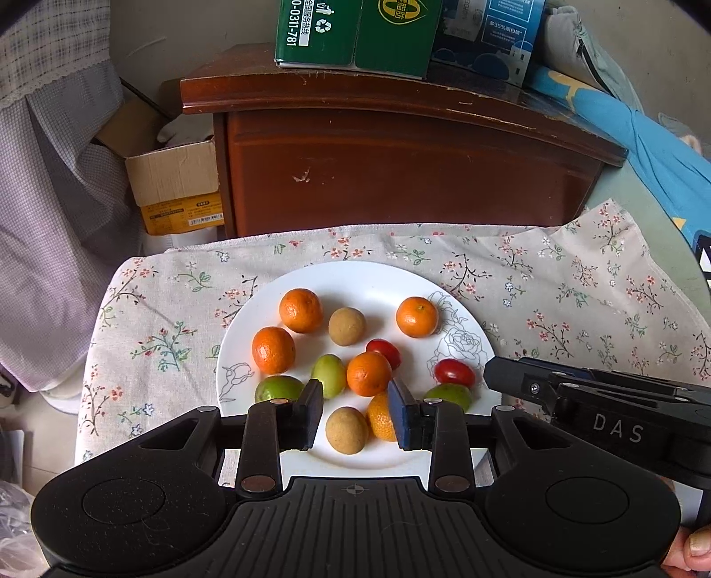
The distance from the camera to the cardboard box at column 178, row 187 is 36.4 centimetres.
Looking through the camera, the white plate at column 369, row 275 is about 29.1 centimetres away.
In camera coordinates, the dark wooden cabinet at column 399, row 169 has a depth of 29.0 centimetres.
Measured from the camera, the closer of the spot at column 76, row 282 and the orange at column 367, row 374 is the orange at column 367, row 374.
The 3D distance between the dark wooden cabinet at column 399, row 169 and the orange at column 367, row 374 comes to 19.2 centimetres.
